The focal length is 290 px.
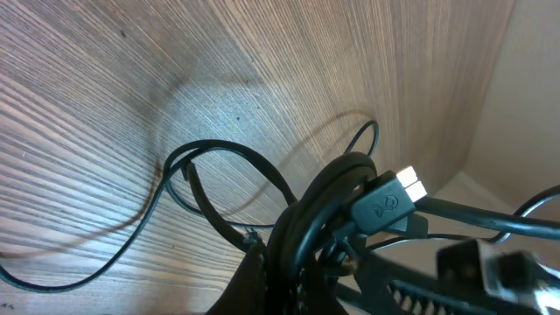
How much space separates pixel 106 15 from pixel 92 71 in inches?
1.45

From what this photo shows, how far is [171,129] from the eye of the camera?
24.0cm

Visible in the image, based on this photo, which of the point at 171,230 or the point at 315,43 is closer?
the point at 315,43

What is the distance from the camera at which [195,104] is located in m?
0.24

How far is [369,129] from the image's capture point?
42.5 cm

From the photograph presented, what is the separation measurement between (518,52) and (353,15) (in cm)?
39.9

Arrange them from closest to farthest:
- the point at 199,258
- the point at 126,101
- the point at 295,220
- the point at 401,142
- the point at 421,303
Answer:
the point at 295,220
the point at 421,303
the point at 126,101
the point at 199,258
the point at 401,142

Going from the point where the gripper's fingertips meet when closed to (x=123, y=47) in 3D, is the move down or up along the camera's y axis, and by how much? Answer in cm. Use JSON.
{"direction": "up", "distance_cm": 10.6}

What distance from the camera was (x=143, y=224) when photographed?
0.28 meters

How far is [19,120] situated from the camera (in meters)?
0.18

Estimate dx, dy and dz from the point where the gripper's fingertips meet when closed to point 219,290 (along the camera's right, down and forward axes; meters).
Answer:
(-0.105, 0.194, 0.391)

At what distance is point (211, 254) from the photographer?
1.305 feet

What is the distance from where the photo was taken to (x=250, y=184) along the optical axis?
0.35m

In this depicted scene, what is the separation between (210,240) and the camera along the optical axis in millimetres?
375

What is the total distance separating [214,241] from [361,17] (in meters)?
0.32

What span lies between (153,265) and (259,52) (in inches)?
10.96

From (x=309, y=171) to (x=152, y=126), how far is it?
231 millimetres

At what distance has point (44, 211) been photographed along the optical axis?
0.22 m

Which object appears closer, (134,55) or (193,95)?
(134,55)

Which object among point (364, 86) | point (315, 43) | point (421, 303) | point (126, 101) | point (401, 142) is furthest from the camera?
point (401, 142)

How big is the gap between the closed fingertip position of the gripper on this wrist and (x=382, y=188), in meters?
0.05

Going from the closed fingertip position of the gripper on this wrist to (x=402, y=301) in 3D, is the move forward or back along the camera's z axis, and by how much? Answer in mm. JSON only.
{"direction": "forward", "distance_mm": 39}

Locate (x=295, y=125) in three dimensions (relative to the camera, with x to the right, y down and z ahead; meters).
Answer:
(0.017, -0.038, 0.325)

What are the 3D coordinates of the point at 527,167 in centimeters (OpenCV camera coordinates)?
(58.4, 2.1, 66.4)

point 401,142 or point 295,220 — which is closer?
point 295,220

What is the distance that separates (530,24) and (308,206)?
55.3cm

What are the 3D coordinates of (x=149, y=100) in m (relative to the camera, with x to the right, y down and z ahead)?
(-0.100, -0.044, 0.214)
